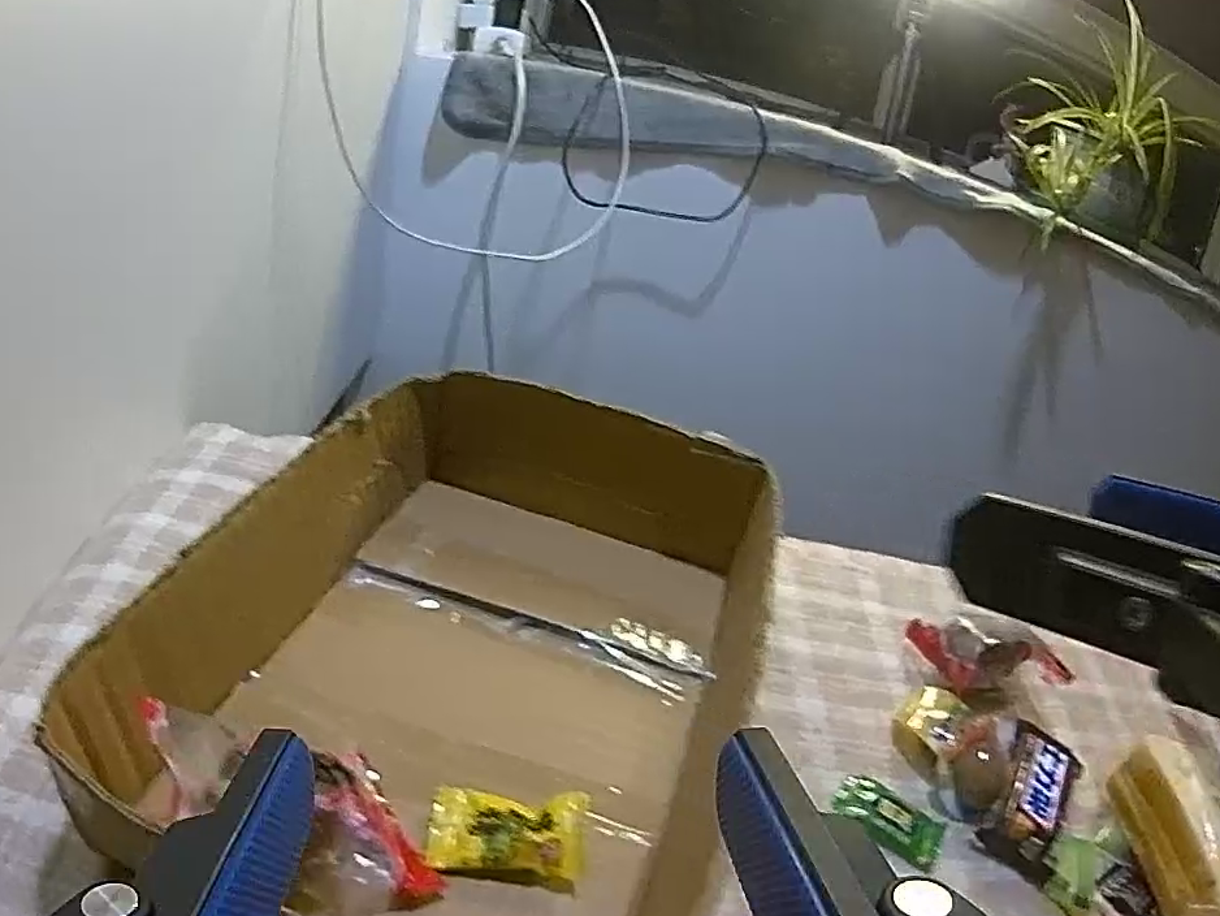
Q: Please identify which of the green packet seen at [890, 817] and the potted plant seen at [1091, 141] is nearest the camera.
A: The green packet
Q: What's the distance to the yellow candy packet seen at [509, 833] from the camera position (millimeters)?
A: 224 mm
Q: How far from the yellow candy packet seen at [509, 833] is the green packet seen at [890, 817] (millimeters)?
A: 146 mm
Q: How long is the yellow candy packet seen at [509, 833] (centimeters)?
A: 4.8 cm
